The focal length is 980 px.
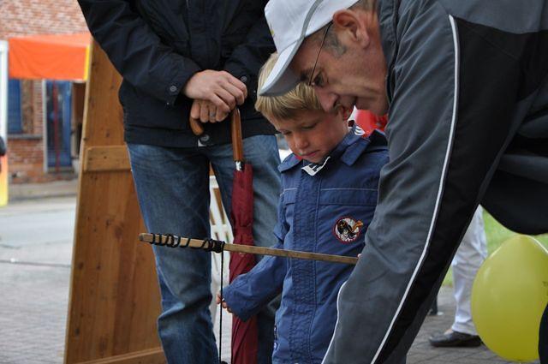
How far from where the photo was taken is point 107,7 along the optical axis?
3654 mm

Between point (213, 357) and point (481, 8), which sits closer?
point (481, 8)

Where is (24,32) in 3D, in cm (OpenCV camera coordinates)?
(-572, -341, 2245)

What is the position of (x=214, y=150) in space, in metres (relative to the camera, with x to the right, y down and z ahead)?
(-0.22, -0.12, 3.69)

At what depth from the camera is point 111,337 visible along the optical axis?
15.5 ft

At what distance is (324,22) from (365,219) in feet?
3.37

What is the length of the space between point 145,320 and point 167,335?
1.12 metres

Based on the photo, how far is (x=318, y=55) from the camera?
7.07 ft

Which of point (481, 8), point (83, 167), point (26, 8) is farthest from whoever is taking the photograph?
point (26, 8)

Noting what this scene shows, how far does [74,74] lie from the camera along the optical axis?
55.3ft

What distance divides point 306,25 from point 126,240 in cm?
276

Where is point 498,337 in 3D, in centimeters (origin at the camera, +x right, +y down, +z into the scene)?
(86, 60, 377)

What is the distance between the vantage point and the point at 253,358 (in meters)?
3.46

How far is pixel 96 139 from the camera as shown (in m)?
4.61

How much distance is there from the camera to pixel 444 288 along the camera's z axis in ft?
25.7

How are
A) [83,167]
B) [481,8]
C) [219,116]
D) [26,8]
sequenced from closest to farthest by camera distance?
[481,8]
[219,116]
[83,167]
[26,8]

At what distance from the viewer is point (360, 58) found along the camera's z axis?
211 centimetres

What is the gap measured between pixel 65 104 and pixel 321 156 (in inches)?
821

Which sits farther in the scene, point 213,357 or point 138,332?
point 138,332

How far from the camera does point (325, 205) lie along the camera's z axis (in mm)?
3070

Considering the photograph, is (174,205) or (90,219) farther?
(90,219)

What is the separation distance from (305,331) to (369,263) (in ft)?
3.67

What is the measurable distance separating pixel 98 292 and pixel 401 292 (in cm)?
301
